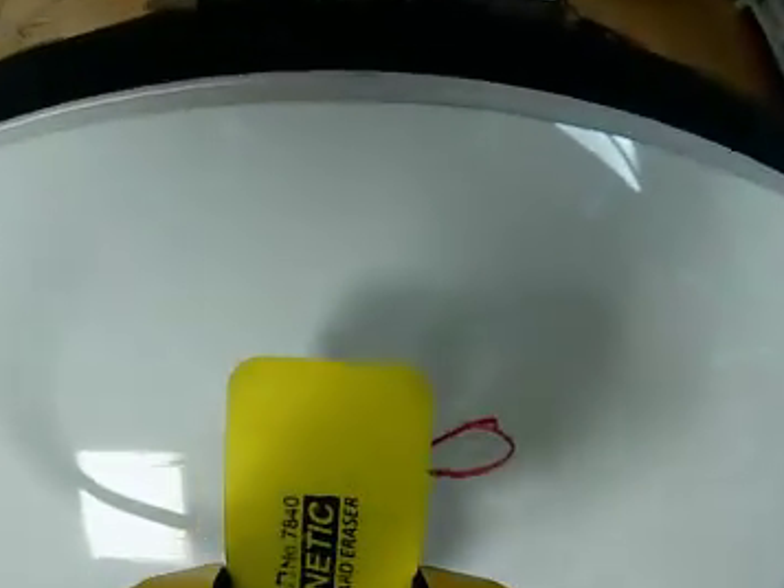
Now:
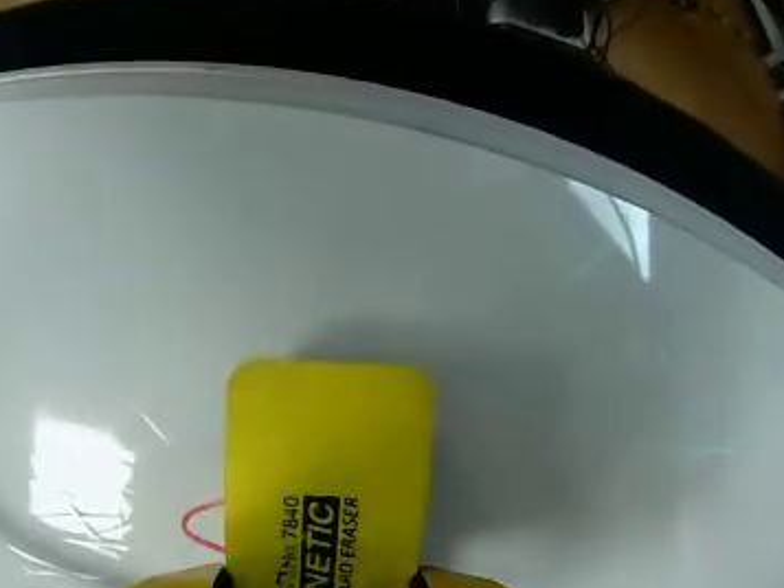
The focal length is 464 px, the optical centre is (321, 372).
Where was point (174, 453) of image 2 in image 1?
hidden
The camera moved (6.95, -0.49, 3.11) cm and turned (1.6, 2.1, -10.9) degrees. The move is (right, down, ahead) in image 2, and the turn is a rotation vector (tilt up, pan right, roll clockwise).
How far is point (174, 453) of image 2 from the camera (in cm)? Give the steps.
In image 1: hidden, so can't triangulate
Depth by eye ~ 14.1 cm
